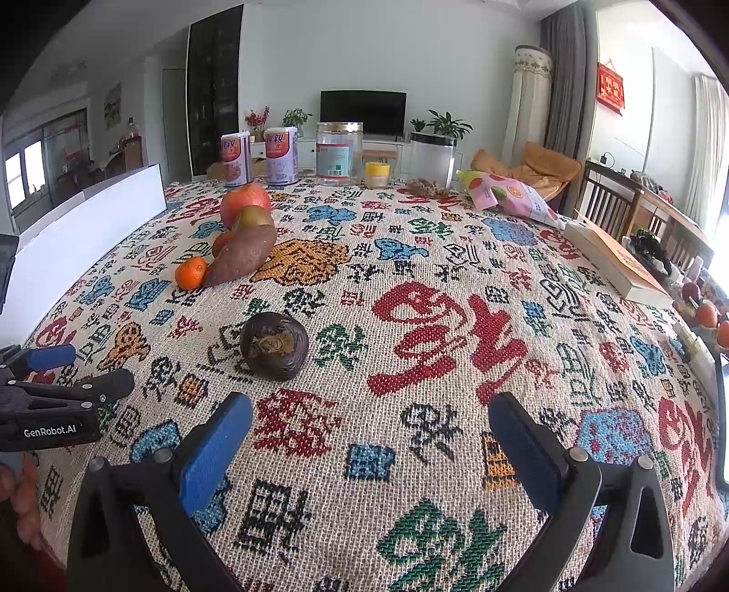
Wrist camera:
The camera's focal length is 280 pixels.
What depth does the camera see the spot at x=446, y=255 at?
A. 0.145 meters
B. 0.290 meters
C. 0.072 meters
B. 0.290 meters
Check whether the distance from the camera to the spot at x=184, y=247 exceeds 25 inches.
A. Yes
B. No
B. No
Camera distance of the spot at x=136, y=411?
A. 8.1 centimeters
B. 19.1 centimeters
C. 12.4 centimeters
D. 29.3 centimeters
C. 12.4 centimeters
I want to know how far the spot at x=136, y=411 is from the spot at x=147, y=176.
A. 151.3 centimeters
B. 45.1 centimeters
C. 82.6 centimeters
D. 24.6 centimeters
B. 45.1 centimeters
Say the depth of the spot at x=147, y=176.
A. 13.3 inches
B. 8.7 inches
A. 13.3 inches
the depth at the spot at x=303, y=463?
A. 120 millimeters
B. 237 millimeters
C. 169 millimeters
A. 120 millimeters
